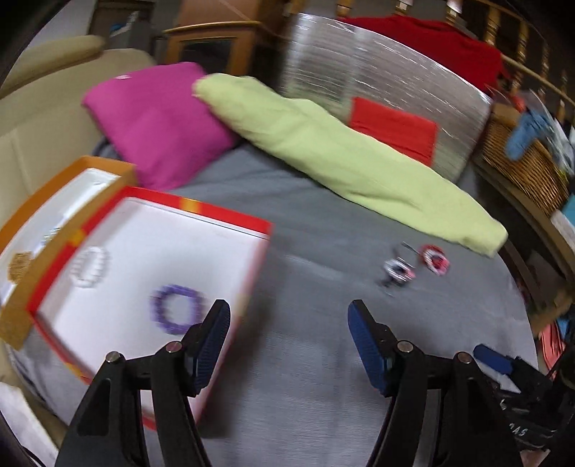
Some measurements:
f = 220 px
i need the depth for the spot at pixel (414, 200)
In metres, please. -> 0.429 m.
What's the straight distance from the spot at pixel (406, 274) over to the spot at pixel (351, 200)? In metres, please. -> 0.202 m.
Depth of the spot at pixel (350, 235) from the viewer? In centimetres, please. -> 35.9 cm.
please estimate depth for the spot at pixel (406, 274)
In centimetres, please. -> 30.6 cm.
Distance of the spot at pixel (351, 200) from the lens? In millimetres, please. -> 444 mm.
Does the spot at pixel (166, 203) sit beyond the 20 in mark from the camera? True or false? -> False.
